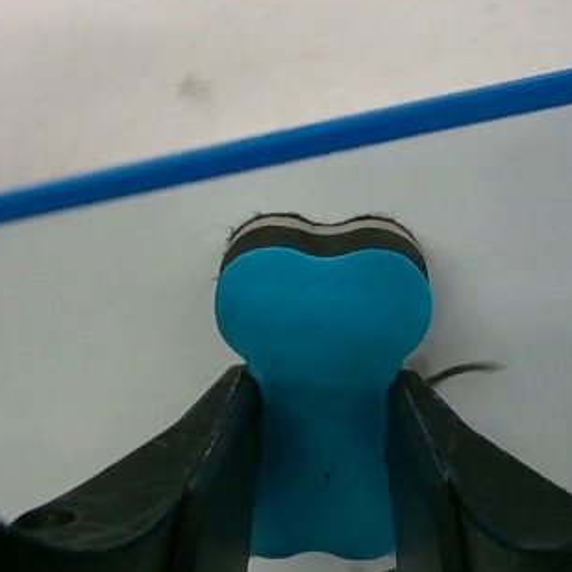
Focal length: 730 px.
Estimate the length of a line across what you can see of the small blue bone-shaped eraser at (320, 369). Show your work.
True span ~ 6.8 cm
Edges: (317, 550), (324, 224)
Span in pixels = sqrt((324 - 317)**2 + (550 - 224)**2) = 326 px
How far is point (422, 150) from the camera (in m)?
0.155
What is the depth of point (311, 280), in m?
0.129
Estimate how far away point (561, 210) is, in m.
0.156
